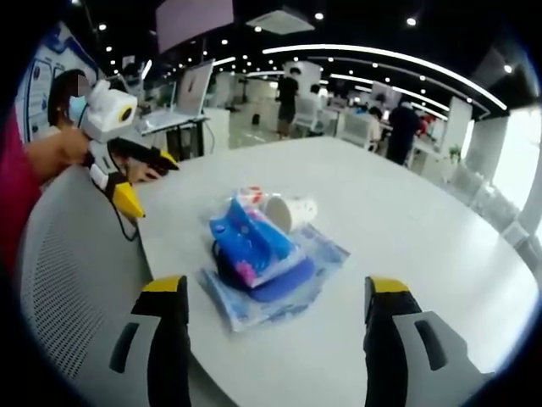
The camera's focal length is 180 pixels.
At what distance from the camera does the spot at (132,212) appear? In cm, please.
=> 16.4 cm
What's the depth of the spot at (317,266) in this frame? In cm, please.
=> 26.8 cm
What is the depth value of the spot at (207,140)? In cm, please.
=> 194.3 cm
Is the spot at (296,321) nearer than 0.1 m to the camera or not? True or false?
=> false
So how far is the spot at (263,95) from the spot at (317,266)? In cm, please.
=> 541.1 cm
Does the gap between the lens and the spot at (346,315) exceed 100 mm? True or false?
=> true
